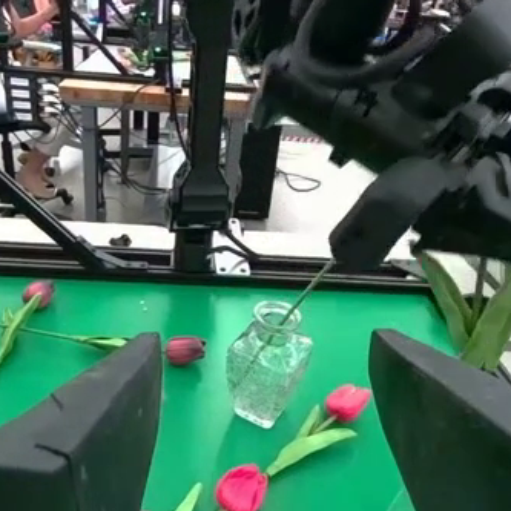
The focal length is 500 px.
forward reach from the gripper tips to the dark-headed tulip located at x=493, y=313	8 inches
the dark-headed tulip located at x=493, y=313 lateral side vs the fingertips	Right
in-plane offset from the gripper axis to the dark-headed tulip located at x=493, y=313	7 inches right, then 4 inches down
